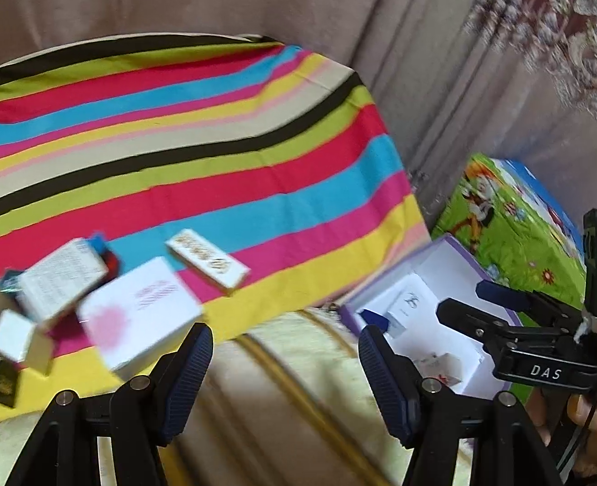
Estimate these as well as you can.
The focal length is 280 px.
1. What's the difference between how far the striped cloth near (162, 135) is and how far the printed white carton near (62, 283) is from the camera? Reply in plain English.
Estimated 0.248 m.
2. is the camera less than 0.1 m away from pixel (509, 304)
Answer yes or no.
no
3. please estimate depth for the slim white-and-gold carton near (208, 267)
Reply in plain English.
It's 0.245 m away.
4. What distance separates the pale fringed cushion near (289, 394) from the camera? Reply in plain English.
I'd say 0.149 m.
